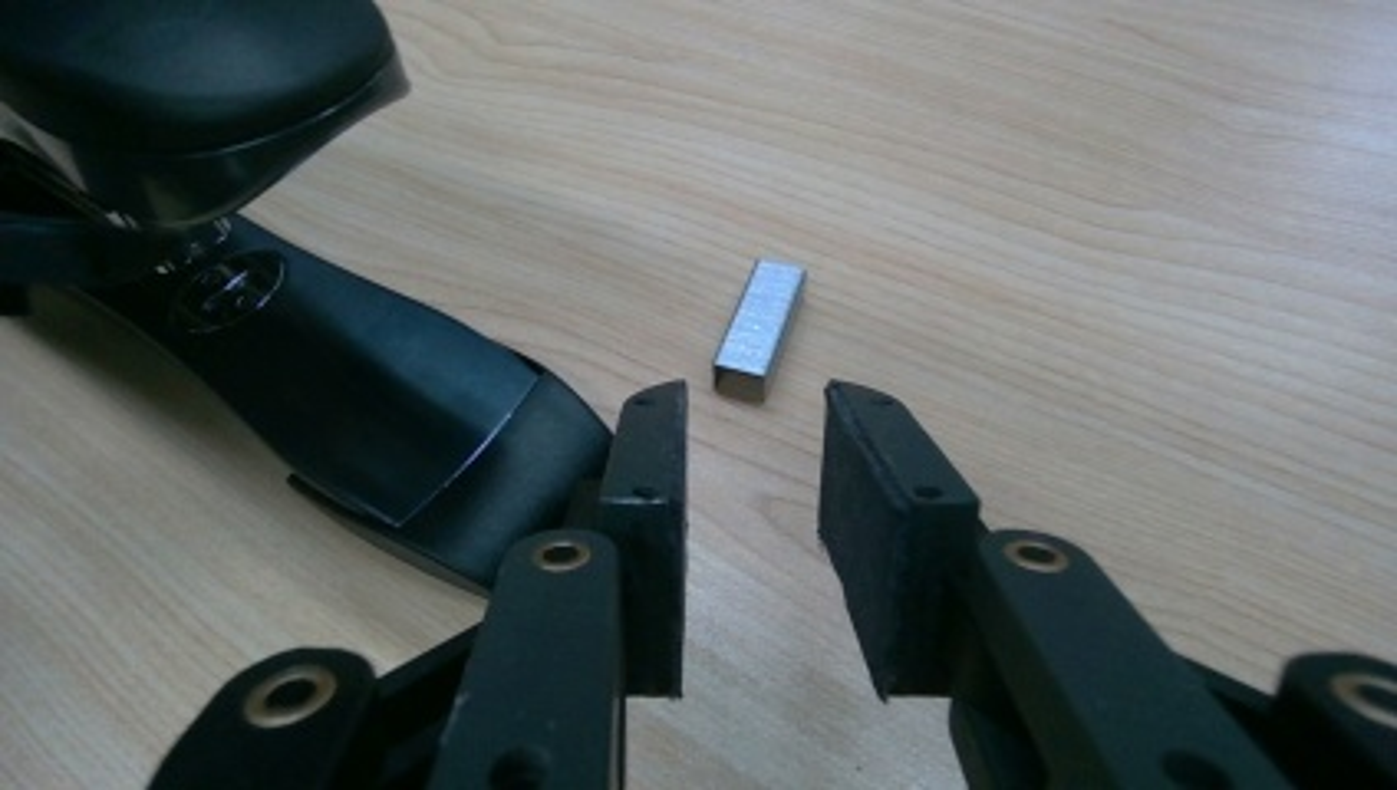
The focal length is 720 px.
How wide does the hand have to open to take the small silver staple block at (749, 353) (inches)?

0.5

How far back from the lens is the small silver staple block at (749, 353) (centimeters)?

16.2

